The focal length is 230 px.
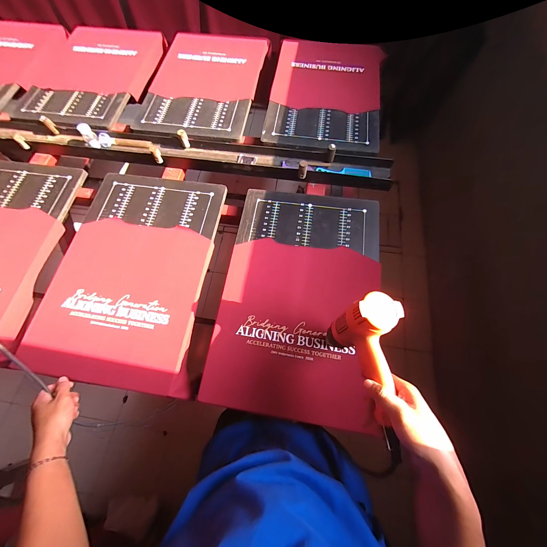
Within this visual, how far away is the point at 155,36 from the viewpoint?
1081 millimetres

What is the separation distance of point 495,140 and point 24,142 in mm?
2055

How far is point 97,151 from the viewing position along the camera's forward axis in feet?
2.576

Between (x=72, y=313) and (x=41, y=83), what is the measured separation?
3.509ft

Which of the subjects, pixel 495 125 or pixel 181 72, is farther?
pixel 495 125

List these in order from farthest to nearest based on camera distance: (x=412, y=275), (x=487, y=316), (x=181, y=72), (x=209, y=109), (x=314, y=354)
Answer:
(x=412, y=275) → (x=487, y=316) → (x=181, y=72) → (x=209, y=109) → (x=314, y=354)

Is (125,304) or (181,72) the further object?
(181,72)

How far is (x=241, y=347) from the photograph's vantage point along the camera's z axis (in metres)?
0.571

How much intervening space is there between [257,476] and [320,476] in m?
0.089

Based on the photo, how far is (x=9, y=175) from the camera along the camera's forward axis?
2.521 feet

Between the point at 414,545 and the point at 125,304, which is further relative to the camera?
the point at 125,304

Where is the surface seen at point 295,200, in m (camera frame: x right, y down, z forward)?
(0.068, -0.224, 0.723)

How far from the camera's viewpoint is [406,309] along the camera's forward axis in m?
1.594

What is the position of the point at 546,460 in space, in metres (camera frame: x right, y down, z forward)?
(0.960, 0.658, 0.825)

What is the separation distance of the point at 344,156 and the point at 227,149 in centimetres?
39.6

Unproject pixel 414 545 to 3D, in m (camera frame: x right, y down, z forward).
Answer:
(0.181, 0.348, 0.301)

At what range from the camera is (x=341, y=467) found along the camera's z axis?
16.95 inches

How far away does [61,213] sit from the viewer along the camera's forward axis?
28.65 inches

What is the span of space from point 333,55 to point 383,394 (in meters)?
1.298

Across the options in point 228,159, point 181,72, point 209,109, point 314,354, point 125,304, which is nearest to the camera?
point 314,354

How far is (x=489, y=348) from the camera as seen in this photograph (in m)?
1.058

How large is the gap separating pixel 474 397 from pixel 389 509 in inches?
45.04

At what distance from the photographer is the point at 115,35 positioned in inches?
42.47
